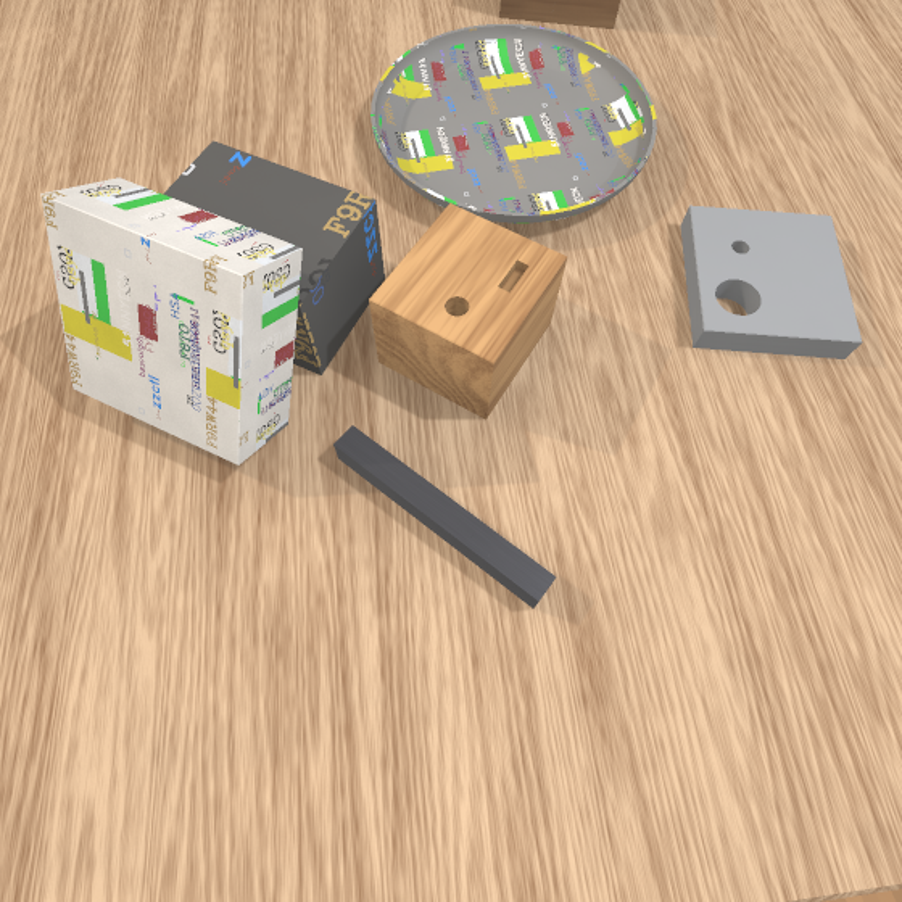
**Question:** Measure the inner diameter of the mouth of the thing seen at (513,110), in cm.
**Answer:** 16.4

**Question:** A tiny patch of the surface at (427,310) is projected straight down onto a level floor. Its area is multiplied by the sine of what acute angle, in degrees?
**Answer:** 90

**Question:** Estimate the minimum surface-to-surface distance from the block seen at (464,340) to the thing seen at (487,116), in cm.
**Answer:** 3.0

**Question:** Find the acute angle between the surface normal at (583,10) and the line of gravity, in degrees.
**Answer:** 90

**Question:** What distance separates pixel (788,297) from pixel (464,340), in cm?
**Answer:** 17.8

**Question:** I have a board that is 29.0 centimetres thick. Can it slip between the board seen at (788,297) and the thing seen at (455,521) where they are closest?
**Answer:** No.

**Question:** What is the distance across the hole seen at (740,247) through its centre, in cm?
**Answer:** 0.9

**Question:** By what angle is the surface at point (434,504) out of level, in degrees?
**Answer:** 0

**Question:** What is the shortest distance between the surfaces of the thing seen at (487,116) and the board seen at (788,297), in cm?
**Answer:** 3.4

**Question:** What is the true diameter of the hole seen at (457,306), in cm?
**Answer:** 1.1

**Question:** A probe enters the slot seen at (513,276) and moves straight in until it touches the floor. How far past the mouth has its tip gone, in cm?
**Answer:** 0.6

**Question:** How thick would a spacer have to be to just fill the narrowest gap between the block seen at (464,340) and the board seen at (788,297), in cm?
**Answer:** 7.3

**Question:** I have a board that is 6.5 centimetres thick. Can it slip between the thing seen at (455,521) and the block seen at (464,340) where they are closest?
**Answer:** No.

